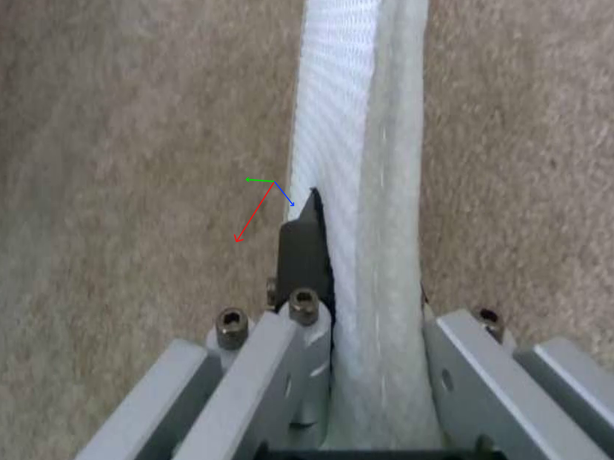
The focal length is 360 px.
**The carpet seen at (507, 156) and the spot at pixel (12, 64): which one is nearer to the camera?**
carpet seen at (507, 156)

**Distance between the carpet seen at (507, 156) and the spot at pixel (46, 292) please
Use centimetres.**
27.2

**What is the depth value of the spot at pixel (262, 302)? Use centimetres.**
18.5

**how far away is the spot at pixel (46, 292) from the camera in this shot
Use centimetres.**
22.9

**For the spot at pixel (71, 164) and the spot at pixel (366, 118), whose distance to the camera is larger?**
spot at pixel (71, 164)

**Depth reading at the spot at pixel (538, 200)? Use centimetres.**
15.5

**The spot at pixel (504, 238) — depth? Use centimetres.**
15.7

